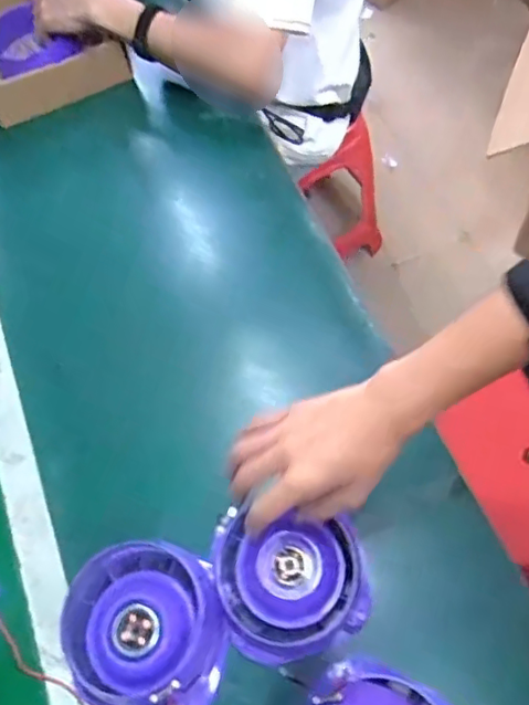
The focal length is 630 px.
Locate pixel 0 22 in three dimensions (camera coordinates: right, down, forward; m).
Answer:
(-0.365, -0.456, 0.858)

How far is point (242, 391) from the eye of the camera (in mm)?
785

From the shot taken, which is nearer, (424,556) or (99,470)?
(424,556)

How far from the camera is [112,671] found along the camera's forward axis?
52.9cm

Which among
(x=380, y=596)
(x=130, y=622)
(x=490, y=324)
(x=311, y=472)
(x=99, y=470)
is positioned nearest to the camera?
(x=490, y=324)

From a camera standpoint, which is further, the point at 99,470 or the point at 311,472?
the point at 99,470

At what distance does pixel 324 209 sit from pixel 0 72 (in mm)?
872

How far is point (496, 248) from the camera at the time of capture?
4.708 feet

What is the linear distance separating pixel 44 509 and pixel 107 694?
0.199m

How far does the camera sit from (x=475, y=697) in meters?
0.584

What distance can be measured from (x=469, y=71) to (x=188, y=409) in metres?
1.522

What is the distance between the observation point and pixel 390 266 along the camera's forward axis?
1.496 meters

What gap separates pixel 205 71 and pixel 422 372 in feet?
1.766

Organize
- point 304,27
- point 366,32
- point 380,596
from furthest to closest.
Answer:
point 366,32 → point 304,27 → point 380,596

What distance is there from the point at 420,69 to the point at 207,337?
1348mm

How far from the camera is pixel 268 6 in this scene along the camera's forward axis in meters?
0.773

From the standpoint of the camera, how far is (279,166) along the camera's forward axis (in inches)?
32.16

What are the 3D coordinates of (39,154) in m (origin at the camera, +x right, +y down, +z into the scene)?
(-0.301, -0.266, 0.839)

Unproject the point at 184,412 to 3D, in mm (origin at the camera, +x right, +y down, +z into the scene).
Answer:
(-96, 72, 772)

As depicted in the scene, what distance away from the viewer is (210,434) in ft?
2.531

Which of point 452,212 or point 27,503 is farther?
point 452,212

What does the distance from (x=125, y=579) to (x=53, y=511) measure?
5.54 inches

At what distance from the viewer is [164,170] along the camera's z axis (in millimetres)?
816
